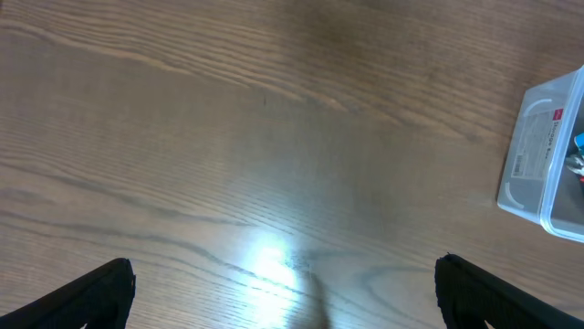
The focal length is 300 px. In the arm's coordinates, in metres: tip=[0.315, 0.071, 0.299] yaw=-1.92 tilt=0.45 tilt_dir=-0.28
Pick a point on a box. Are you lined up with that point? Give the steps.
Box: at (542, 187)
Where the gripper would land: (299, 188)
Error right in the image: about 0.254 m
Error up in the image: about 0.012 m
Image right, in the arm's axes = (cos(yaw), sin(yaw)) = (cos(-1.92), sin(-1.92)) = (-0.342, -0.940)
Image up, in the arm's axes = (-sin(yaw), cos(yaw)) = (0.940, -0.342)
Move = error right * image right + error up * image up = 0.254 * (-0.342, -0.940) + 0.012 * (0.940, -0.342) = (-0.076, -0.243) m
Target = tip + move = (0.315, 0.071) + (-0.076, -0.243) = (0.239, -0.172) m
Length of the move = sqrt((-0.076)^2 + (-0.243)^2) = 0.255 m
Lined up (within 0.02 m)? 0.255 >= 0.02, so no
